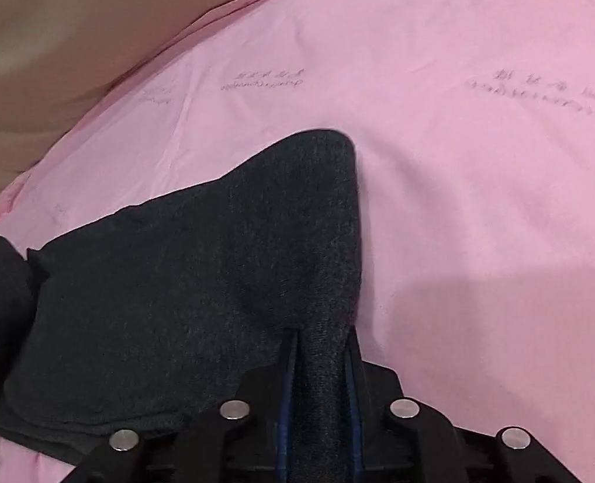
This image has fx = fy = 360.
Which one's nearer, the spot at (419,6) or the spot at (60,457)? spot at (60,457)
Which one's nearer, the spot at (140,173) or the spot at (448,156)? spot at (448,156)
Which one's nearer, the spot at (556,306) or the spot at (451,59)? spot at (556,306)
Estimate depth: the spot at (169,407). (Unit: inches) 5.7
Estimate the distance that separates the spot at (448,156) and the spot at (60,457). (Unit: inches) 10.8
